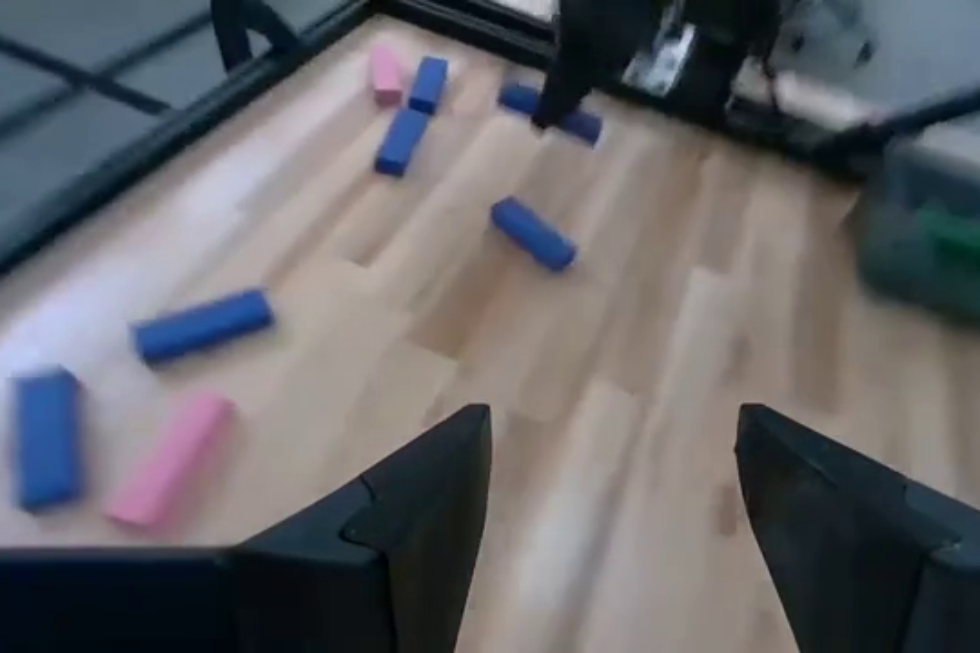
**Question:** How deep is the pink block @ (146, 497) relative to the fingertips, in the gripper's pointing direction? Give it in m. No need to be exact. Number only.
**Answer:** 0.15

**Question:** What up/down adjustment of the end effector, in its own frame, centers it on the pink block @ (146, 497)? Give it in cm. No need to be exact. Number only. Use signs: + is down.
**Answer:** 12

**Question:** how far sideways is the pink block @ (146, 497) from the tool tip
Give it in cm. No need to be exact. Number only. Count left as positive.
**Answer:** 22

